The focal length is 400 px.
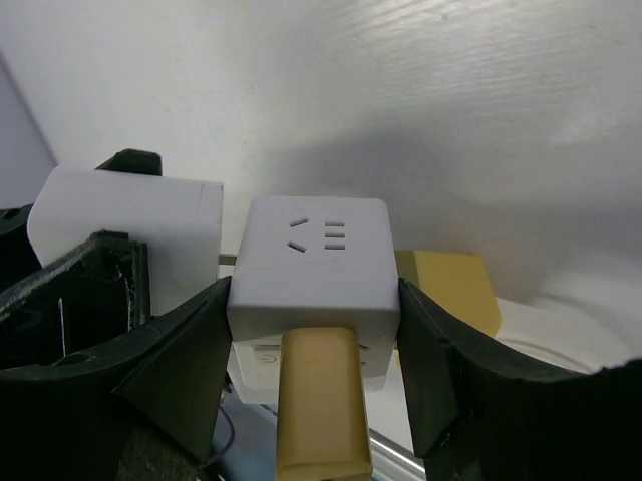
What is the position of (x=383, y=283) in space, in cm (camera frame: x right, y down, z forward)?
(1.8, 1.5, 13.2)

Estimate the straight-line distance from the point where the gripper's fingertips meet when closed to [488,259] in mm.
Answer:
85

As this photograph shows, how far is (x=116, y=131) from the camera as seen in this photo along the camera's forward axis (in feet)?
1.407

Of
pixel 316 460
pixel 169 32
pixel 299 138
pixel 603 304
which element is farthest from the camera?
pixel 169 32

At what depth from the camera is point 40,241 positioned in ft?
0.384

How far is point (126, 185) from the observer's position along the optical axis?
130mm

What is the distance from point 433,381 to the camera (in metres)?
0.091

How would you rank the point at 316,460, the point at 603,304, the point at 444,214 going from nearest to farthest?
the point at 316,460, the point at 603,304, the point at 444,214

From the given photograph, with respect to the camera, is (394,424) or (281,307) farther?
(394,424)

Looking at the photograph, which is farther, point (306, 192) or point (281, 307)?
point (306, 192)

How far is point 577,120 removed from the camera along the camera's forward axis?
13.2cm

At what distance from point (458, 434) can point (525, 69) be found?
123 mm

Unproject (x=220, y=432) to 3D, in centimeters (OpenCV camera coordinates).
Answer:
(-19.6, 34.8, 70.1)

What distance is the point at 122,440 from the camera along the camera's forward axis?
2.72 inches

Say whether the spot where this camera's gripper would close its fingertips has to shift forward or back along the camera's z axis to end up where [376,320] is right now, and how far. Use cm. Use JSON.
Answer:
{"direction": "back", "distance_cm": 2.2}

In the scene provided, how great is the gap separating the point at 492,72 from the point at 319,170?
0.368 feet

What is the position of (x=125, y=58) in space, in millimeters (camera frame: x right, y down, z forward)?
(-177, -157, 339)

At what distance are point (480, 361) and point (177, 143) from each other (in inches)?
13.06

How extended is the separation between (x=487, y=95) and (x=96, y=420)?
15.5 cm

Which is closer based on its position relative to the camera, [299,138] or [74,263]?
[74,263]

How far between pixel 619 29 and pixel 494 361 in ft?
0.360

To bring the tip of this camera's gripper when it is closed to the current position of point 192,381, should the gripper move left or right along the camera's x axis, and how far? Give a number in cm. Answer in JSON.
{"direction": "left", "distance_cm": 3.0}

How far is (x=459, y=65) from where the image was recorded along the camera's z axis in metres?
0.151

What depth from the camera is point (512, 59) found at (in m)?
0.138

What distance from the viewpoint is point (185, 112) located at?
1.017 ft

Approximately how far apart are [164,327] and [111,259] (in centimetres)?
3.3

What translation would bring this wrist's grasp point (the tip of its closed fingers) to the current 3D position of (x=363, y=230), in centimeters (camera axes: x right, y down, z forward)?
(1.8, -2.1, 0.1)
